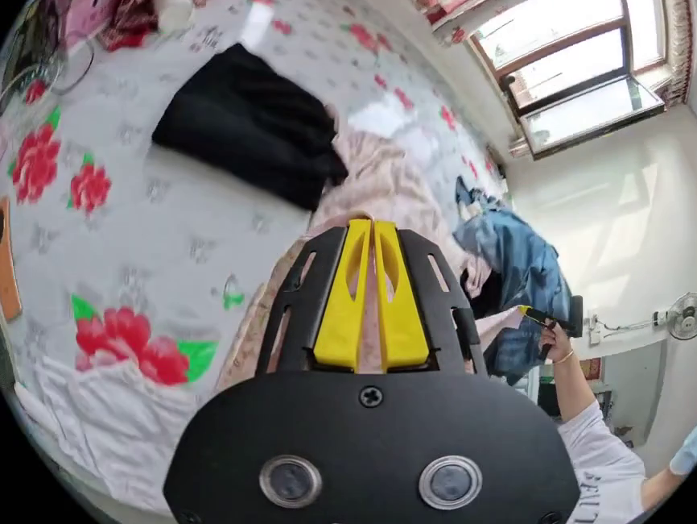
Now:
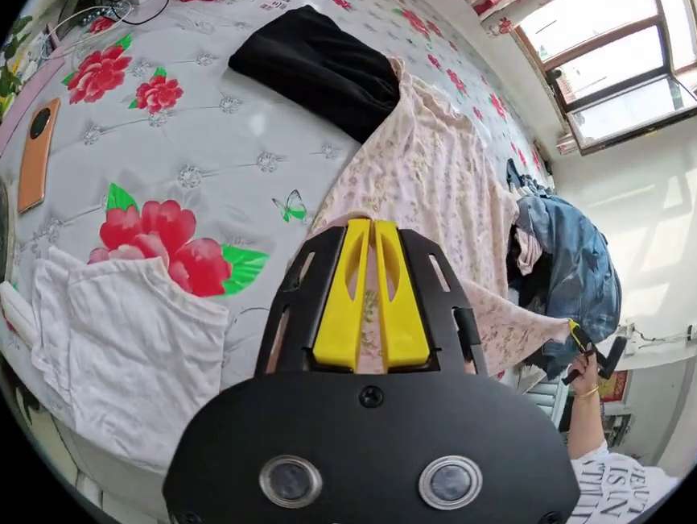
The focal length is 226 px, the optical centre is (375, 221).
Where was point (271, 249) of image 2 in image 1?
[218, 337]
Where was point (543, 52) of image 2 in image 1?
[498, 54]
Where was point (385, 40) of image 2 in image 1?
[327, 67]
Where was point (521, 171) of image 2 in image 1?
[471, 185]
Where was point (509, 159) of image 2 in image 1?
[458, 176]
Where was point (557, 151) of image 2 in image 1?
[510, 155]
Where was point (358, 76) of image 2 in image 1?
[288, 132]
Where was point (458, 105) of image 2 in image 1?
[403, 130]
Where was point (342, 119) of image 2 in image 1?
[273, 184]
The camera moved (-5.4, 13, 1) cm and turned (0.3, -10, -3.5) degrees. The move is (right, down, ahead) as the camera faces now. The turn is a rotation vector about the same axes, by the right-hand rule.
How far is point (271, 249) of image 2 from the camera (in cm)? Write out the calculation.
Same point in image 1: (218, 337)
Lens distortion: too large to triangulate
Depth ≈ 31.0 cm
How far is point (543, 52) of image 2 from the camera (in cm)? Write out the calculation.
Same point in image 1: (498, 54)
Lens distortion: too large to triangulate
Depth ≈ 132.6 cm
